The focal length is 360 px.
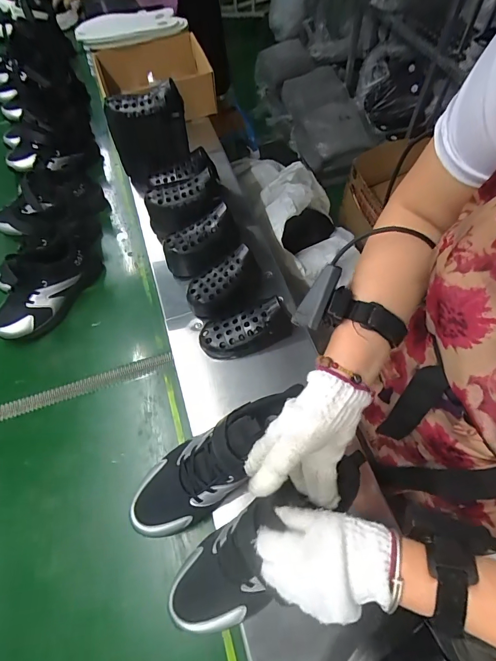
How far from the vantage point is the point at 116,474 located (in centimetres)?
56.6

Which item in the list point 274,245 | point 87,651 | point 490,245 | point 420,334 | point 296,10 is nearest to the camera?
point 490,245

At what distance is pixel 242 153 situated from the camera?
4.068 feet

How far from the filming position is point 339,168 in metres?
1.53

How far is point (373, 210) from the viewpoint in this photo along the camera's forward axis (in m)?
1.11

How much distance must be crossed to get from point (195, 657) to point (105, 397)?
0.39 m

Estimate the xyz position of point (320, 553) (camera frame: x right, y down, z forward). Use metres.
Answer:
(0.065, 0.198, 0.318)

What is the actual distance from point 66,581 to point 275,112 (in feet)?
6.27

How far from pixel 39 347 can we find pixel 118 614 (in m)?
0.46

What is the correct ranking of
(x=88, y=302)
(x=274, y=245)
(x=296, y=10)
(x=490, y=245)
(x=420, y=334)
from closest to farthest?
(x=490, y=245) → (x=420, y=334) → (x=88, y=302) → (x=274, y=245) → (x=296, y=10)

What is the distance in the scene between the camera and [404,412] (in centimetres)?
41.7

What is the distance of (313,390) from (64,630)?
0.49 m

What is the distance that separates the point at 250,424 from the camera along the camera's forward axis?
1.354 feet

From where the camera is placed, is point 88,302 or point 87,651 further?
point 88,302

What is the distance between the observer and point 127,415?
0.61 metres

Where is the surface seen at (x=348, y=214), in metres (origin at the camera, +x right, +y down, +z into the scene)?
(0.338, -0.390, 1.211)

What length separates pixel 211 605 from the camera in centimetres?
41.9

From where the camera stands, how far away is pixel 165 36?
0.89 metres

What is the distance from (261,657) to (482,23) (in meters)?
1.69

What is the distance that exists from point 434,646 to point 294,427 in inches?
9.62

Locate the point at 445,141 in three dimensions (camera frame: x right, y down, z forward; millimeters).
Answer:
(153, -147, 279)

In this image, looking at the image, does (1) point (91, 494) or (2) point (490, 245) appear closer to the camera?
(2) point (490, 245)

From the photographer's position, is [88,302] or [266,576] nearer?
[266,576]
